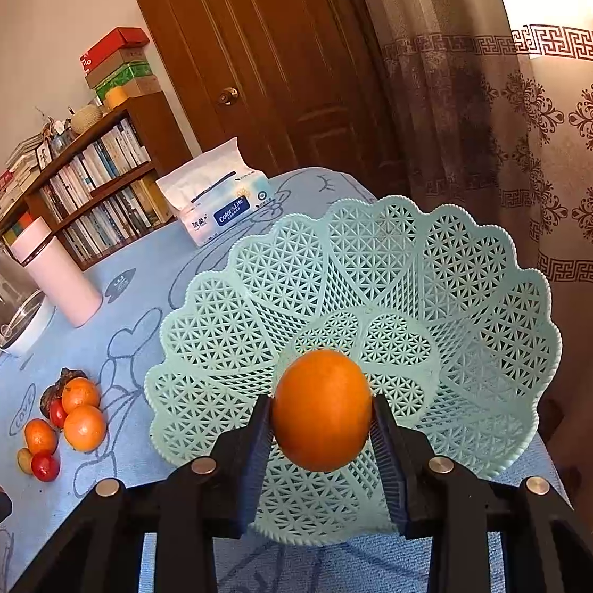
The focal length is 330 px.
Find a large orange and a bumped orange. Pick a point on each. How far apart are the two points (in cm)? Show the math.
Large orange: at (321, 414), depth ≈ 10.3 cm
Bumped orange: at (78, 392), depth ≈ 22.8 cm
Offset in the image plane ≈ 21.6 cm
Depth offset = 22.8 - 10.3 = 12.5 cm
Total distance = √(offset in the image plane² + depth offset²) = √(21.6² + 12.5²) = 25.0 cm
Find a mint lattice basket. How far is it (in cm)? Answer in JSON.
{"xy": [430, 301], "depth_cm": 20.3}
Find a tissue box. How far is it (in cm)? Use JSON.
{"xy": [214, 190], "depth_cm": 38.5}
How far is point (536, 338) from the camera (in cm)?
12.2
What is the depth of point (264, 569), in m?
0.124
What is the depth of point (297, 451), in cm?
10.6
